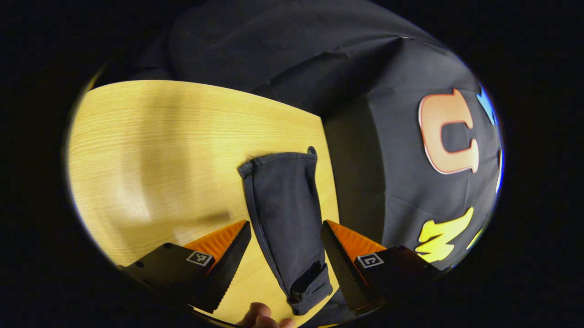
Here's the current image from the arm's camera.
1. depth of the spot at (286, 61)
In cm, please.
approx. 47.3 cm
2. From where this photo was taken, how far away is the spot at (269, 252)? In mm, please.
approx. 283 mm
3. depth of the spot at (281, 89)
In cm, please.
approx. 64.4 cm
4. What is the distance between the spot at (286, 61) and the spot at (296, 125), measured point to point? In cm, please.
approx. 35.9 cm
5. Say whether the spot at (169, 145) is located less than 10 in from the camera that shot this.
yes
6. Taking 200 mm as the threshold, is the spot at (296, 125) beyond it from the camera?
yes
